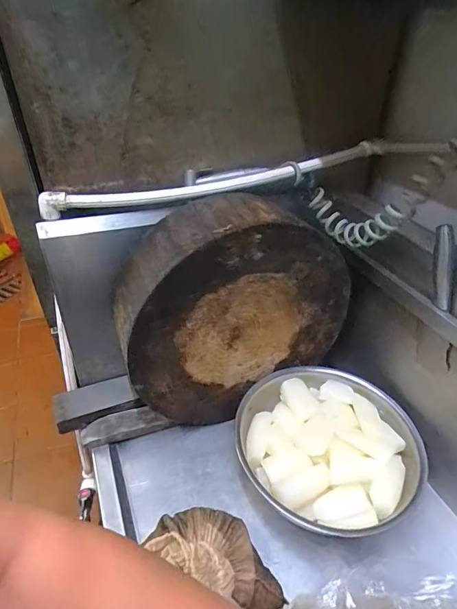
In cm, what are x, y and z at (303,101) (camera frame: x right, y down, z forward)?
(14.1, -38.2, 71.7)

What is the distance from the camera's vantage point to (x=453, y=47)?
757 millimetres

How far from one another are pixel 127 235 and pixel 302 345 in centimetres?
40.7

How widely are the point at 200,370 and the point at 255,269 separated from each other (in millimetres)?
216

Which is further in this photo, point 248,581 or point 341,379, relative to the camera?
point 341,379

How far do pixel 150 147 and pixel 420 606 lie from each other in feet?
2.314

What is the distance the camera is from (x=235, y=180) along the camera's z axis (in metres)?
0.679

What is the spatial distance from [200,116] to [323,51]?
0.801ft

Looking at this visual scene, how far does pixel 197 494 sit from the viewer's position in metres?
0.686

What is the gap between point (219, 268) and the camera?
57.7 centimetres

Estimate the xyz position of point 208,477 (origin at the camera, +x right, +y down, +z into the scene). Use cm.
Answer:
(-3.6, 32.1, 70.6)

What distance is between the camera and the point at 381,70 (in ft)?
2.455

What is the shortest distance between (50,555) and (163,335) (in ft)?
1.165

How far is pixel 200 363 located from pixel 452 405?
43.2 cm

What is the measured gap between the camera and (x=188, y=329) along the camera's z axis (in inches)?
24.60

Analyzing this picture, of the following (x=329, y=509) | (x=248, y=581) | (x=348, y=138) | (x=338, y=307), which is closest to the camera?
(x=248, y=581)

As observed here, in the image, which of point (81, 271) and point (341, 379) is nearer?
point (81, 271)

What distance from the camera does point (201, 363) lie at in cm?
68.5

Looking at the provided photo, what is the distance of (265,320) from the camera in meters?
0.706

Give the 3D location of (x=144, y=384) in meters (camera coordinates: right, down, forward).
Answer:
(-0.141, 0.134, 0.641)

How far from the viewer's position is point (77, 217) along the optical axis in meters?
0.630

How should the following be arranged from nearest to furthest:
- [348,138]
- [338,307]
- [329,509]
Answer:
[329,509]
[338,307]
[348,138]

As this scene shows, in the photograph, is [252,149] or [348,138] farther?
[348,138]
